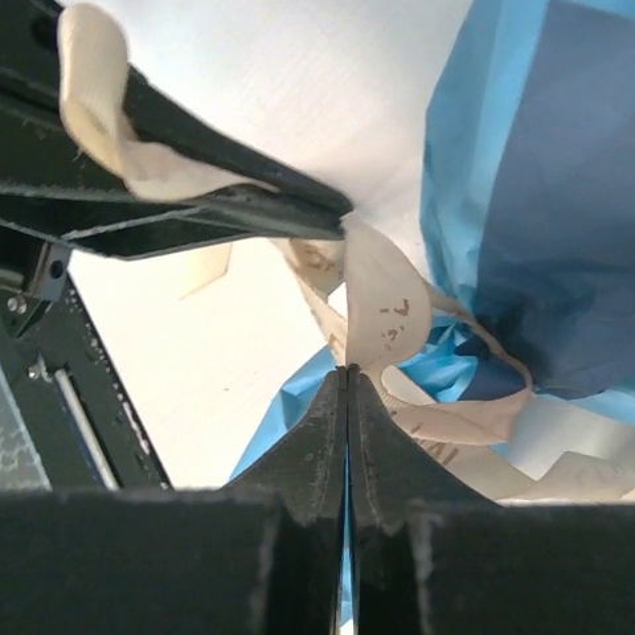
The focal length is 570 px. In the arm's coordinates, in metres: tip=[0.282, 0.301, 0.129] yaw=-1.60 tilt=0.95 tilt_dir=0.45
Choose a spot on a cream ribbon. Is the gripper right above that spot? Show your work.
Cream ribbon: at (375, 340)
Where the gripper would land: (434, 355)
Offset right in the picture ≈ 0.007 m (measured parallel to the ground, though from here the point appears left of the landing spot)
Offset up in the picture ≈ 0.011 m
Picture right, in the arm's axes = (cos(yaw), sin(yaw)) = (cos(-1.60), sin(-1.60)) = (-0.029, -1.000)
Picture up, in the arm's axes = (-sin(yaw), cos(yaw)) = (1.000, -0.029)
Move = offset right · picture right + offset up · picture up = 0.007 · (-0.029, -1.000) + 0.011 · (1.000, -0.029) = (0.011, -0.007) m
Goal = tip + move = (0.282, 0.301) + (0.011, -0.007) = (0.293, 0.294) m
Length of the move = √(0.011² + (-0.007)²) = 0.013 m
Lined up (within 0.02 m)? 0.013 < 0.02, so yes
